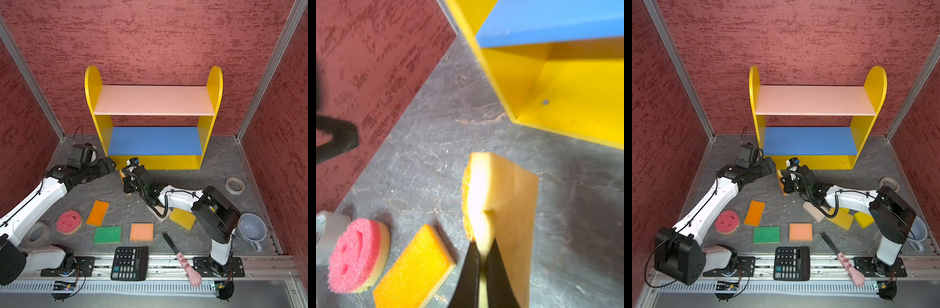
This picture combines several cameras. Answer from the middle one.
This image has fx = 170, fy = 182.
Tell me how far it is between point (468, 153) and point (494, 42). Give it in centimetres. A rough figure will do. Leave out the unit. 17
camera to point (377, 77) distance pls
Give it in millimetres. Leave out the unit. 482
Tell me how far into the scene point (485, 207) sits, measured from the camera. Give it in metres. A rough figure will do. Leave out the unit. 0.08
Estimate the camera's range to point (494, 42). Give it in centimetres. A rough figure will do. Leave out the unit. 16
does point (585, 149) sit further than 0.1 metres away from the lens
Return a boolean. true
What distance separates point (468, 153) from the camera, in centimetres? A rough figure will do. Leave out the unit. 30
